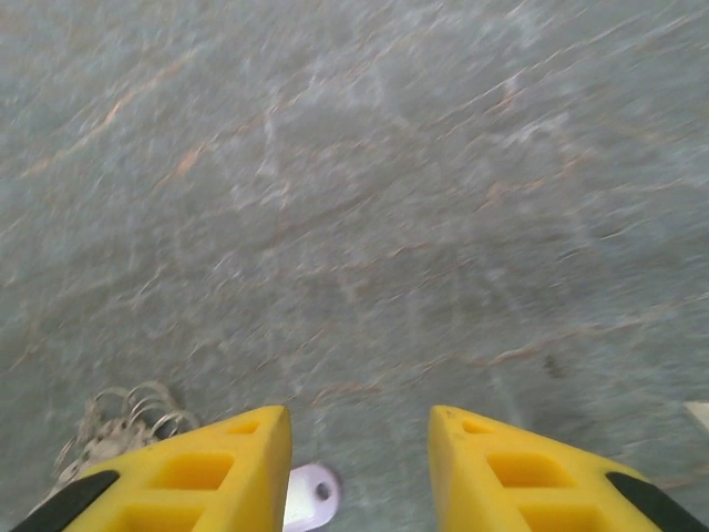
Q: Which is the closer of the two, the pale tag at (308, 493) or the spot at pixel (175, 406)?
A: The pale tag at (308, 493), I think.
Q: Which has the larger depth value, the spot at pixel (660, 223) or the spot at pixel (519, 81)?
A: The farther one is the spot at pixel (519, 81).
Q: For the spot at pixel (661, 176) and the spot at pixel (149, 279), which is farther from the camera?
A: The spot at pixel (149, 279) is further away.
Q: distance from camera to the spot at pixel (559, 367)?
A: 15.2 cm or so.
Q: Camera distance of the spot at pixel (125, 399)?
A: It's about 22.3 cm away.
Q: how far apart the pale tag at (308, 493) and the spot at pixel (519, 81)
A: About 20.3 cm, straight-line.
